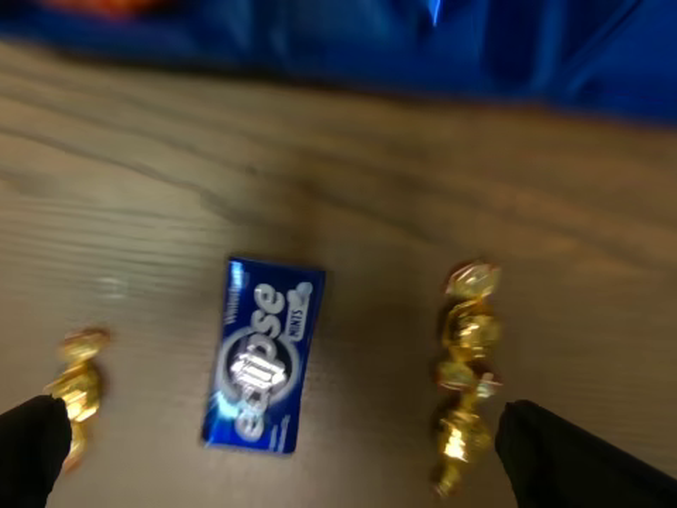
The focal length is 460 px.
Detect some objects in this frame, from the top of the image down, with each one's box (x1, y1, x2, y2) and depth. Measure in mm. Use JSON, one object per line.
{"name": "blue mint tin", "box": [202, 257, 326, 454], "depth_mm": 174}
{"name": "gold wrapped candy", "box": [436, 261, 501, 497], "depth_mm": 193}
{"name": "gold wrapped candy", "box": [47, 327, 110, 471], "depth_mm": 196}

